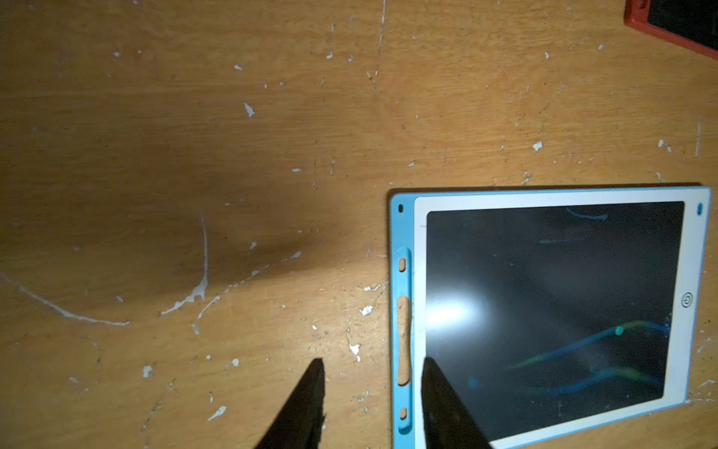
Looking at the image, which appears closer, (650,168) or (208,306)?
(208,306)

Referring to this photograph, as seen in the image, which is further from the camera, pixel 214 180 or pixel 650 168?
pixel 650 168

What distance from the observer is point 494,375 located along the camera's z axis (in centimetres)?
18.7

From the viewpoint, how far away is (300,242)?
0.15m

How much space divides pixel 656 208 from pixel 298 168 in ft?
0.92

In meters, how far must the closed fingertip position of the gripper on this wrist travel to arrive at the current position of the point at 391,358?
0.08

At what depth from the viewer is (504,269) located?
0.588ft

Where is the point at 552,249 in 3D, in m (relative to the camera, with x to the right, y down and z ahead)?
(0.136, 0.015, 0.185)

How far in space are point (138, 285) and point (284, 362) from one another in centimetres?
9.0

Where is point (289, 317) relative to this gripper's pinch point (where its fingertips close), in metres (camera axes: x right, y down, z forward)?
(-0.048, 0.001, 0.059)

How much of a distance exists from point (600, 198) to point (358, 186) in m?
0.18

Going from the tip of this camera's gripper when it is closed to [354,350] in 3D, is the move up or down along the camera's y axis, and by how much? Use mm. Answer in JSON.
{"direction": "down", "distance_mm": 26}

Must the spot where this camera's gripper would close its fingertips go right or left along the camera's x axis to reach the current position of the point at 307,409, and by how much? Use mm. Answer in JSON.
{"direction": "left", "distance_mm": 18}

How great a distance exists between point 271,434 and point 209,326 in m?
0.11

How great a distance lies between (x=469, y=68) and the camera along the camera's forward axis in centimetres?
16.0

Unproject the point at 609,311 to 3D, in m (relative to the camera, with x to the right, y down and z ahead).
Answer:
(0.196, 0.064, 0.204)

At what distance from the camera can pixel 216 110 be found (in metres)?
0.13

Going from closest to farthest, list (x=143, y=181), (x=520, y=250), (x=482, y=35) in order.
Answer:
1. (x=143, y=181)
2. (x=482, y=35)
3. (x=520, y=250)

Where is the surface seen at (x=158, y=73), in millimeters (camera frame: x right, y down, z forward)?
(-106, -73, 127)

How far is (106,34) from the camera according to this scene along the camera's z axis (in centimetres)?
12.1

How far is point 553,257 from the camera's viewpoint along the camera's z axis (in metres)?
0.19

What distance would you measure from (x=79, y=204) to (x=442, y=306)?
0.692 ft

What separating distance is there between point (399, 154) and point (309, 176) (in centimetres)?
5.7

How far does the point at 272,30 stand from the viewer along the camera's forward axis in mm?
135

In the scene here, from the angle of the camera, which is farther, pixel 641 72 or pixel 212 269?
pixel 641 72

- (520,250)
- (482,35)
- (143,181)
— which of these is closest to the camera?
(143,181)

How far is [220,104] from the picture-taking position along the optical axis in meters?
0.13
